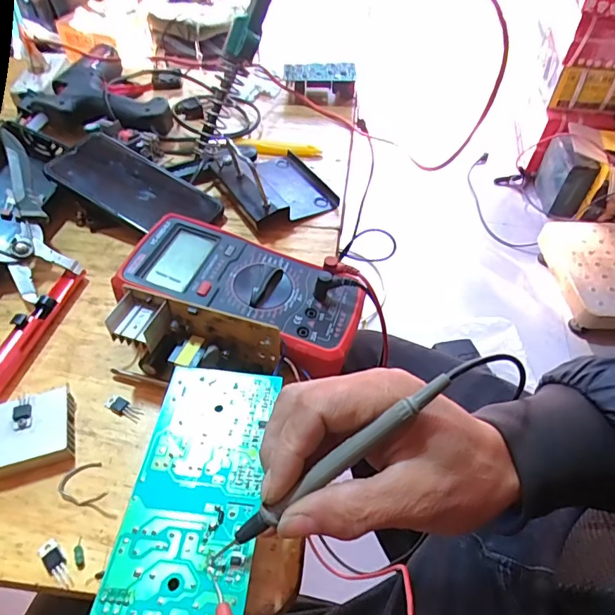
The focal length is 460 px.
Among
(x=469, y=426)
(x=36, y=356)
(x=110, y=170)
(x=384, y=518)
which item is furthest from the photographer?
(x=110, y=170)

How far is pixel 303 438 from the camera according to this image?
0.215 m

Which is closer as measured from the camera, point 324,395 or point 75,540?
point 324,395

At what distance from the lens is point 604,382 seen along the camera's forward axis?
0.271 meters

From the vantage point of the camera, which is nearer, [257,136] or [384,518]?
[384,518]

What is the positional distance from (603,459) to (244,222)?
34.7 centimetres

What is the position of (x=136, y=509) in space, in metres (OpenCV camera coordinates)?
(-0.092, 0.108, 0.246)

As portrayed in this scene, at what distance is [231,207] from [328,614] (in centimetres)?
36.5

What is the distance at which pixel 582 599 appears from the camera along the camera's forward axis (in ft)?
0.960

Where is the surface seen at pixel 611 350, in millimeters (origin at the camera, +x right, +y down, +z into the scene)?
(704, 98, 1060)

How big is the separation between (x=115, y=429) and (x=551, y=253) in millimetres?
1107

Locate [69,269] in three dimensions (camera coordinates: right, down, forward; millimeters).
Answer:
(-209, -33, 402)

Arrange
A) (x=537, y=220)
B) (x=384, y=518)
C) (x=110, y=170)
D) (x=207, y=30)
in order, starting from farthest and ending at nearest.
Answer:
1. (x=537, y=220)
2. (x=207, y=30)
3. (x=110, y=170)
4. (x=384, y=518)

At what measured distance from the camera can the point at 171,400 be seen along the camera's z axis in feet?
0.940

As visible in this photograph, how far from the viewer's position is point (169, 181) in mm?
455

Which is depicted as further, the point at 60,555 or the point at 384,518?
the point at 60,555

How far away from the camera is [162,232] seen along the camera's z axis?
0.370 metres

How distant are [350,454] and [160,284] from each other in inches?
7.84

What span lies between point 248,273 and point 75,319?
151 mm

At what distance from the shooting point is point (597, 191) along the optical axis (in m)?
1.216

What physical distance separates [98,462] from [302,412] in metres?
0.169

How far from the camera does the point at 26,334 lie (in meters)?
0.347

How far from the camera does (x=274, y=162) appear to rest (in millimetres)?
519
